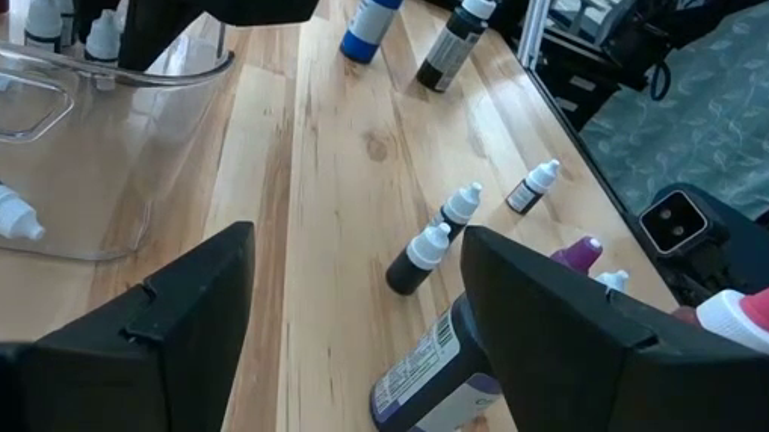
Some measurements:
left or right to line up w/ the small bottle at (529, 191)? right
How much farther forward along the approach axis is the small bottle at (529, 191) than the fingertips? 24.5 centimetres
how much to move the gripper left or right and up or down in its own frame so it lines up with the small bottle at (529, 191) right 14.4 centimetres, then down 8.9 centimetres
